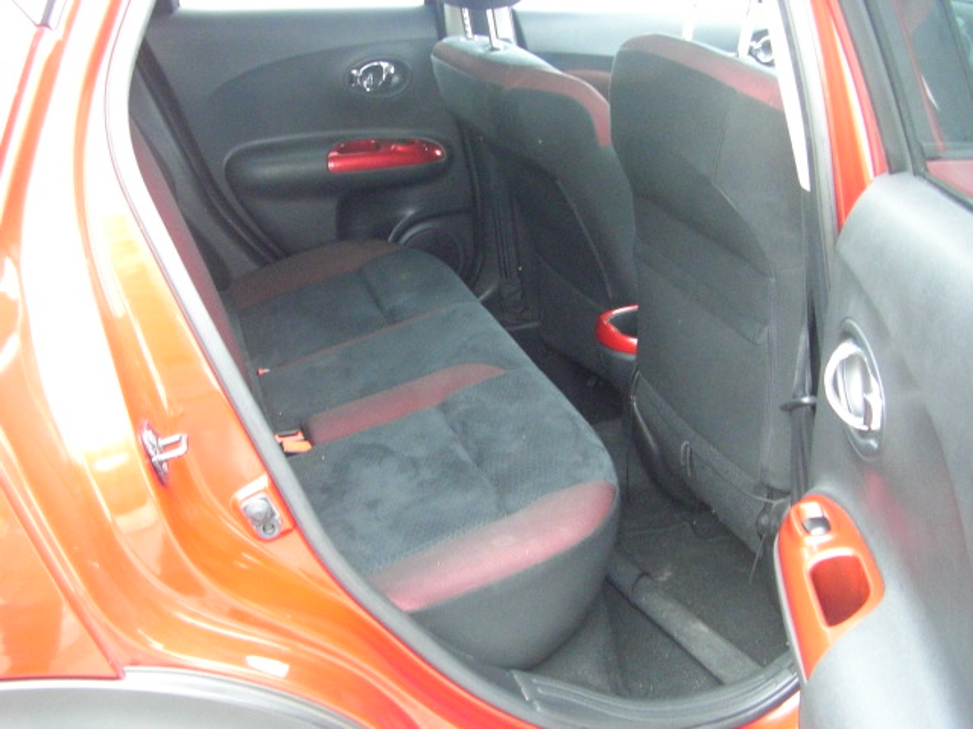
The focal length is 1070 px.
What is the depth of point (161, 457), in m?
0.972
